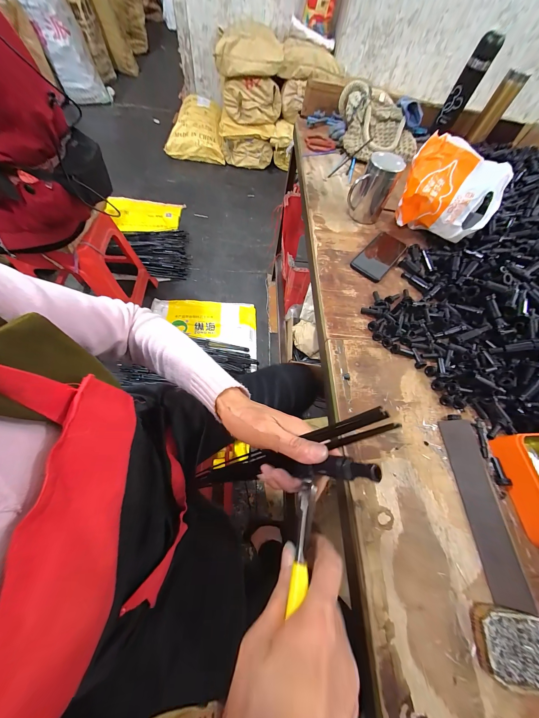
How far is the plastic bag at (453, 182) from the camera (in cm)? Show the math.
Edge pixels: (467, 141), (436, 235)
True span ≈ 22.2 cm
Span in pixels = √((467 − 436)² + (235 − 141)²) = 99 px
Focal length ≈ 230 px
Distance from the camera = focal length × true span ÷ span in pixels = 230 × 22.2 ÷ 99 = 51.6 cm
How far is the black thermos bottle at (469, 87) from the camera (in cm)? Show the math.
Edge pixels: (498, 31), (437, 131)
True span ≈ 36.4 cm
Span in pixels = √((498 − 437)² + (131 − 31)²) = 117 px
Distance from the camera = focal length × true span ÷ span in pixels = 230 × 36.4 ÷ 117 = 71.6 cm
